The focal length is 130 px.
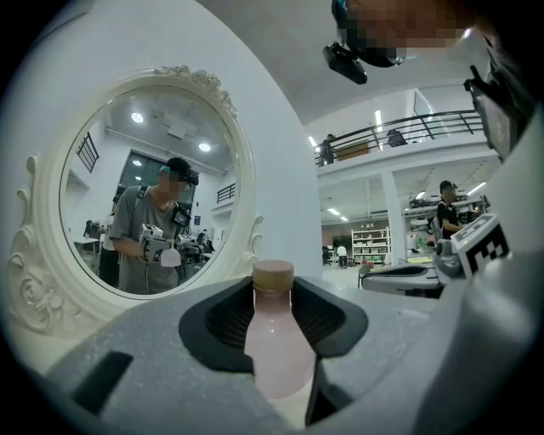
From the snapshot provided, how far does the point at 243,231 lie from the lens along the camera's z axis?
1.204 feet

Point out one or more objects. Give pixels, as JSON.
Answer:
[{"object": "small container", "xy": [276, 340]}]

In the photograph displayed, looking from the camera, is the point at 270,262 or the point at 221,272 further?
the point at 221,272

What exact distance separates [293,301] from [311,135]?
525.4 centimetres

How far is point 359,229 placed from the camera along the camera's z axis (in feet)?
16.804

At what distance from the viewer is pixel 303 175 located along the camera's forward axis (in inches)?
33.22

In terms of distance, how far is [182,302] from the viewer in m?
0.061

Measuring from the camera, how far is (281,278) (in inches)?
3.81

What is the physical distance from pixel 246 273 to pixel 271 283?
0.302m

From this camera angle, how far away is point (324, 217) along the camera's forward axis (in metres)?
5.065

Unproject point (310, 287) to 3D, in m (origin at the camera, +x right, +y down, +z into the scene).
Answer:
(0.029, 0.055, 0.087)

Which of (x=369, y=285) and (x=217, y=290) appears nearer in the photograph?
(x=217, y=290)

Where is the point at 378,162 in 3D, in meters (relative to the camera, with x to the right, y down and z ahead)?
(2.337, -1.167, 2.226)

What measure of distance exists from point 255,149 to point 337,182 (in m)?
3.094

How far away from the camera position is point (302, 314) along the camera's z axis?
8.8 centimetres

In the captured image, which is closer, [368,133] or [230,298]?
[230,298]

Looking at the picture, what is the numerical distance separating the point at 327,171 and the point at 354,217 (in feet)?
10.759

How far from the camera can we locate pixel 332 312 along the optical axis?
0.062 metres
